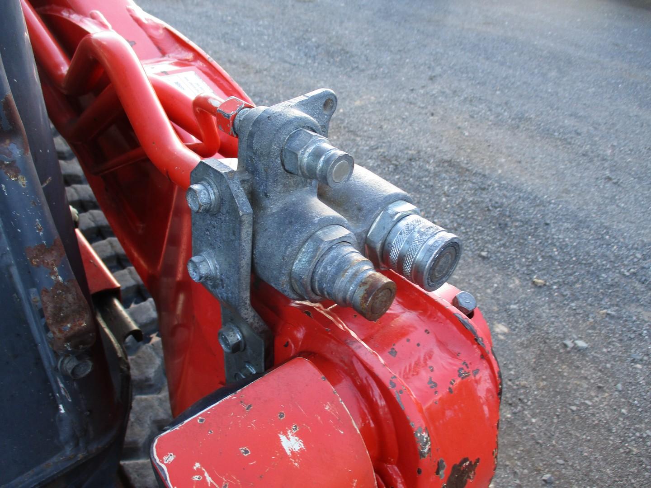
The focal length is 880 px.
How wide should I open the fingers to get around the hydraulic hose fitting located at 341,274? Answer: Roughly 0.044 m
Quick question, how long is the galvanized metal bracket located at 232,269? Answer: Roughly 0.146 m
In the real world, how long is the hex nut located at 314,256? Answer: Roughly 0.050 m
